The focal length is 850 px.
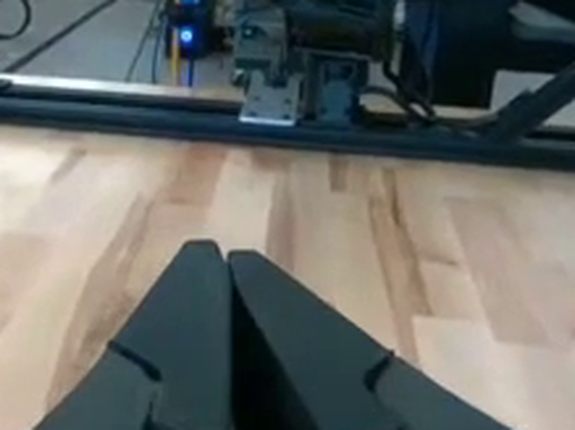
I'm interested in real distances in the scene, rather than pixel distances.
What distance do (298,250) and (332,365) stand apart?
0.376 meters

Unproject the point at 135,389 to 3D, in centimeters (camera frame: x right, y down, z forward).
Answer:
(-1.2, 1.4, 6.8)

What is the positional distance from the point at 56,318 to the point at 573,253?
27.2 centimetres

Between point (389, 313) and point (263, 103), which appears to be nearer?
point (389, 313)

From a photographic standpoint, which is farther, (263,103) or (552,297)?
(263,103)

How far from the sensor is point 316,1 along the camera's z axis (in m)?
0.538

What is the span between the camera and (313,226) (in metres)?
0.476

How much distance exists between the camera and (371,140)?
1.896ft

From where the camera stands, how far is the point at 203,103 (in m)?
0.616

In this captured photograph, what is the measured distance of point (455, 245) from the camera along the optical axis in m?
0.474

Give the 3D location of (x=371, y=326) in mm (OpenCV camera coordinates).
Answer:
(36, 49, 399)

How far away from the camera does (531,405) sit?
365 millimetres

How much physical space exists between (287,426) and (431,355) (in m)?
0.316

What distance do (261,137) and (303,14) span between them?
8.8 centimetres

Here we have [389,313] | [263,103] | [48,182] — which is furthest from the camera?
[263,103]

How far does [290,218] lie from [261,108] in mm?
136

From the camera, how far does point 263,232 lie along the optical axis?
46.5 centimetres

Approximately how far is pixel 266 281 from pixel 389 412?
30mm

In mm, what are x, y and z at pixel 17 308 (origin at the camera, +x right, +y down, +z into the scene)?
(-124, 43, 381)

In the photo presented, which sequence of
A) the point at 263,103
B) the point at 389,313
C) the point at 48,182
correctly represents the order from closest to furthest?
the point at 389,313 < the point at 48,182 < the point at 263,103

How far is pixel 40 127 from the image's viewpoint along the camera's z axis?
0.561 metres

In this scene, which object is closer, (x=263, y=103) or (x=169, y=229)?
(x=169, y=229)

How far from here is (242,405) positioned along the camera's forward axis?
0.090 metres
